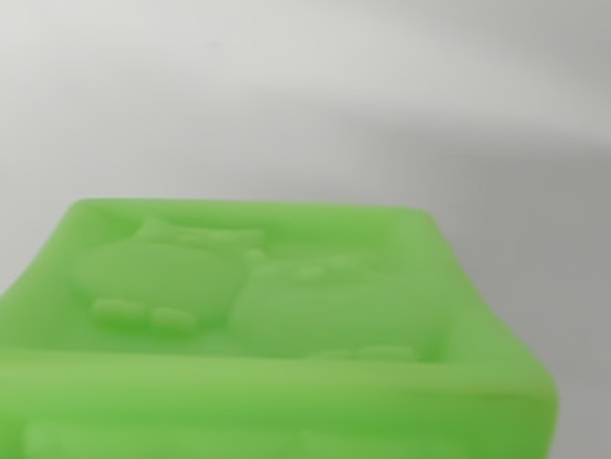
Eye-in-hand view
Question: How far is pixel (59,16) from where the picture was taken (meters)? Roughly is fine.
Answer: About 0.21 m.

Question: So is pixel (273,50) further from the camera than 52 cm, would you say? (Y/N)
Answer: N.

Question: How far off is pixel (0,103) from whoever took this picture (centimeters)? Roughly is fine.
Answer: About 21 cm.

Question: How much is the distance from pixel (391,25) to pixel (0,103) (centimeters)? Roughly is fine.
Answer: About 12 cm.

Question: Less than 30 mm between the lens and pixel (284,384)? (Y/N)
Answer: N.

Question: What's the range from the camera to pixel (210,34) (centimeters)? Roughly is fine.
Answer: About 21 cm.

